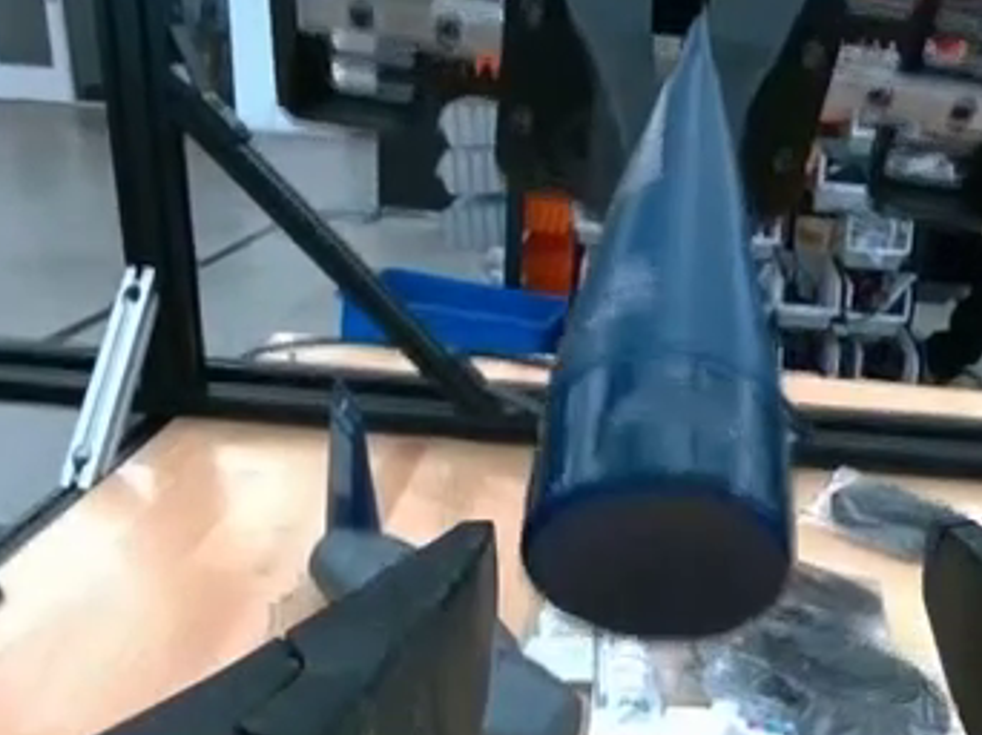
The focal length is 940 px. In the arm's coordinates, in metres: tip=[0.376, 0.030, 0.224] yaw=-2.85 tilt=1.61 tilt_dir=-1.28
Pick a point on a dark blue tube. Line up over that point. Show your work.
Dark blue tube: pixel (656, 506)
Where the gripper would land: (710, 560)
Error right in the image ≈ -0.008 m
Error up in the image ≈ -0.016 m, ignoring height (the point only appears above the landing spot because of the viewpoint)
Image right, in the arm's axes = (cos(yaw), sin(yaw)) = (cos(-2.85), sin(-2.85)) = (-0.958, -0.287)
Image up, in the arm's axes = (-sin(yaw), cos(yaw)) = (0.287, -0.958)
Move = error right * image right + error up * image up = -0.008 * (-0.958, -0.287) + (-0.016) * (0.287, -0.958) = (0.003, 0.018) m
Target = tip + move = (0.376, 0.030) + (0.003, 0.018) = (0.379, 0.048) m
Length of the move = sqrt(0.003^2 + 0.018^2) = 0.018 m
Lined up before moving (within 0.02 m)? 0.018 < 0.02, so yes
